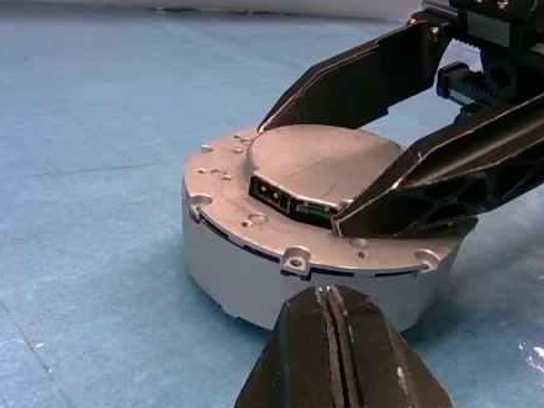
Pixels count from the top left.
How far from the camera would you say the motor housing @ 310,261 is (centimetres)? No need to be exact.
Estimated at 12 centimetres.
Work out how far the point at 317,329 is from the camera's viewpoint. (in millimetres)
Roughly 77 millimetres from the viewpoint.
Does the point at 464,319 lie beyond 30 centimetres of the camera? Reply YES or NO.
NO.
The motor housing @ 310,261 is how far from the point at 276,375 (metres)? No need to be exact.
About 0.05 metres apart.
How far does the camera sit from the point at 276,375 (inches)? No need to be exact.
Roughly 3 inches.
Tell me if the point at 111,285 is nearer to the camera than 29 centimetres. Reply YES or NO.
YES.
